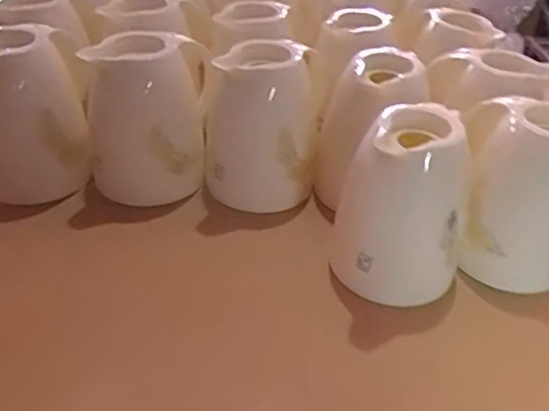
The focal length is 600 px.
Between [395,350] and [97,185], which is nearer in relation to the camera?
[395,350]

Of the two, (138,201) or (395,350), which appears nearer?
(395,350)

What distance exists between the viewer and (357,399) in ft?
1.86

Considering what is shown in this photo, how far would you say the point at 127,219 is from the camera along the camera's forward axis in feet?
2.31

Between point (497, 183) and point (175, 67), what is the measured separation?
0.38 m

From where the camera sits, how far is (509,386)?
1.891ft

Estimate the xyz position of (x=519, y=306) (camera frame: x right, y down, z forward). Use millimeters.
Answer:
(268, 111, 648)

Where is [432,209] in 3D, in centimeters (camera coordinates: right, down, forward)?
(15.9, 0.4, 59.8)

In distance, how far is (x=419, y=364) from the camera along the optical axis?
588mm

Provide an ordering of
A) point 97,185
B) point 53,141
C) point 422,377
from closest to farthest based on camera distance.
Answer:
point 422,377 < point 53,141 < point 97,185

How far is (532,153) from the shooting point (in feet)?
2.00

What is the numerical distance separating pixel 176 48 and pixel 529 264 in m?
0.46

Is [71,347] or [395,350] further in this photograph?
[71,347]

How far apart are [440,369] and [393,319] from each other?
0.07 m

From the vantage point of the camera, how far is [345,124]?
704 millimetres

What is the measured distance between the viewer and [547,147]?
1.976ft

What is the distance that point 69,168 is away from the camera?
67.9 centimetres

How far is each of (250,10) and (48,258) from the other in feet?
1.27

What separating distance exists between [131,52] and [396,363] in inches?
16.93

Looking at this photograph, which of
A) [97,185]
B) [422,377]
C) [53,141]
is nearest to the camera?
[422,377]

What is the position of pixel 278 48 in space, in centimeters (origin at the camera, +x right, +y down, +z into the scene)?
(0.4, -17.8, 67.9)

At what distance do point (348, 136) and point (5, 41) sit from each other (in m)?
0.38

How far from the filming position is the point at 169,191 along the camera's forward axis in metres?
0.75
